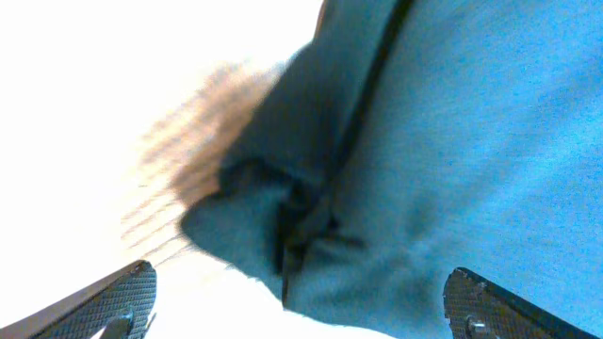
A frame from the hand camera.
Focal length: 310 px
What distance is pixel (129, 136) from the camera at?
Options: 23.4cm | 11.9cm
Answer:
11.9cm
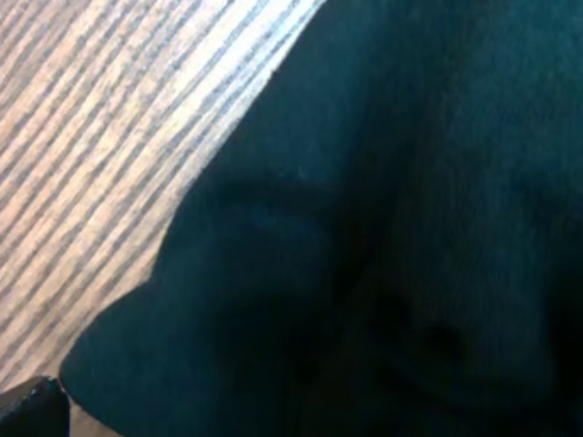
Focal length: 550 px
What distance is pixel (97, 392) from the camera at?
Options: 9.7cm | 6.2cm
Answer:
9.7cm
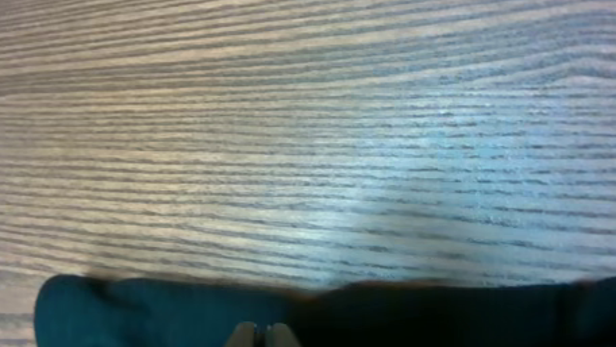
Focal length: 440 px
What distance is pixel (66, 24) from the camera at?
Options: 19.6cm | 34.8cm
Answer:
19.6cm
